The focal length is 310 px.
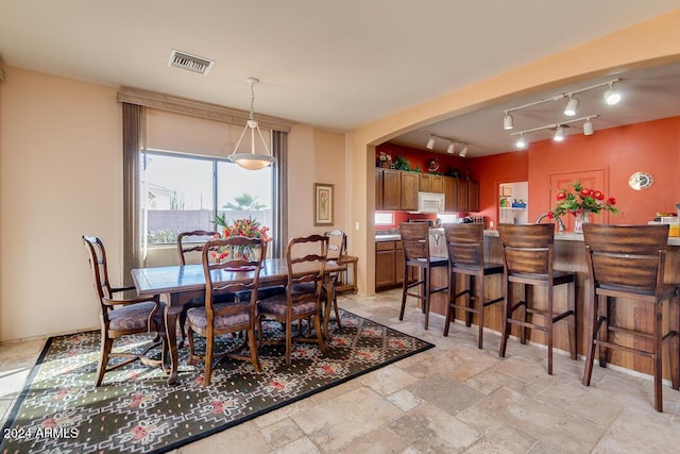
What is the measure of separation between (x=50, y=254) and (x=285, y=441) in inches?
130

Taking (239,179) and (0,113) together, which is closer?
(0,113)

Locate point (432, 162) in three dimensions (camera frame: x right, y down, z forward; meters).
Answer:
(2.06, -1.43, 6.81)

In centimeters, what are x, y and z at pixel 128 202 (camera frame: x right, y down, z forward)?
(-246, -28, 357)

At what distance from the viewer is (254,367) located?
2521mm

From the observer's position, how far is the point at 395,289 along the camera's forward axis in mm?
5543

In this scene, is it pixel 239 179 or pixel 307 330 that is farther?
pixel 239 179

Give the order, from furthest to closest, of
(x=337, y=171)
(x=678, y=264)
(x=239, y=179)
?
(x=337, y=171)
(x=239, y=179)
(x=678, y=264)

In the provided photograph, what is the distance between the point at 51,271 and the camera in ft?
10.8

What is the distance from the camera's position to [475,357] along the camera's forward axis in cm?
280

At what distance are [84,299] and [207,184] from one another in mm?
1919

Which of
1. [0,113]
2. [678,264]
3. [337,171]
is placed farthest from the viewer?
[337,171]

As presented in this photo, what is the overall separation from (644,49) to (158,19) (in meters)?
3.69

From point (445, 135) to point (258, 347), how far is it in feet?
15.4

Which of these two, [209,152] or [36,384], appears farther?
[209,152]

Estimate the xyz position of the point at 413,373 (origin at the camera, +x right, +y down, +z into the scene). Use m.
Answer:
(0.60, 1.20, 2.51)

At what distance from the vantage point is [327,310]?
3.12 meters

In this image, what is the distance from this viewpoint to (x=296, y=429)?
1.85 m

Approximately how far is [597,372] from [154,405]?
11.1 feet

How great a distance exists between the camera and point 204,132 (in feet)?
13.5

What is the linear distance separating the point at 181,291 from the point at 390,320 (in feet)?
8.13

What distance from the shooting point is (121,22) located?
237 centimetres

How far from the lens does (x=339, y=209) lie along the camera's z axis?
5402mm
